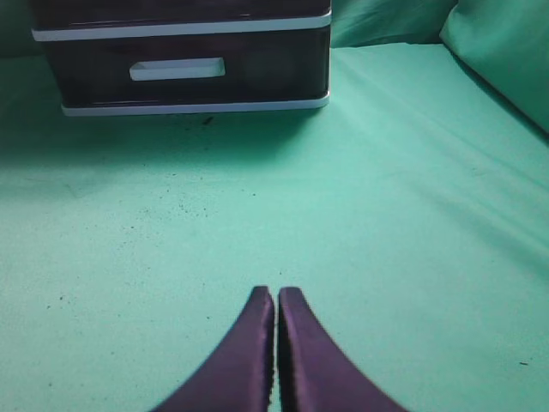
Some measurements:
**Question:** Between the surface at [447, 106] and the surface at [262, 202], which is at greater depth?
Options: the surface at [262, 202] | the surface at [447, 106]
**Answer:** the surface at [447, 106]

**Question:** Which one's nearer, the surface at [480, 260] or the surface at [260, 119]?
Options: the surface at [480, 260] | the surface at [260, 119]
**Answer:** the surface at [480, 260]

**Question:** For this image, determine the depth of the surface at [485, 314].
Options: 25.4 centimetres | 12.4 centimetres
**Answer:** 25.4 centimetres

